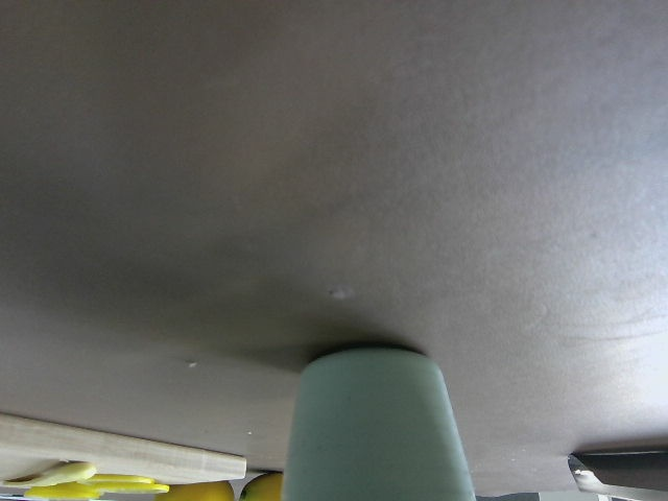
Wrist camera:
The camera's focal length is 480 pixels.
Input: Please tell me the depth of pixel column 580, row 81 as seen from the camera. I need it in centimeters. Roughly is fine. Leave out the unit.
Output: 8
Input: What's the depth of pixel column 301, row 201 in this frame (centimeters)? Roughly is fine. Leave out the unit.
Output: 10
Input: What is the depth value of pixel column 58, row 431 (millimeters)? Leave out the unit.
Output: 289
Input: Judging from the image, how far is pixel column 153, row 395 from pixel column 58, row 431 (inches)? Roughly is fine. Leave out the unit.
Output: 4
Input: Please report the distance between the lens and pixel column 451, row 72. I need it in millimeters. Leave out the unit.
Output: 75
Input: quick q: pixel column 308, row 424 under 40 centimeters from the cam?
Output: yes
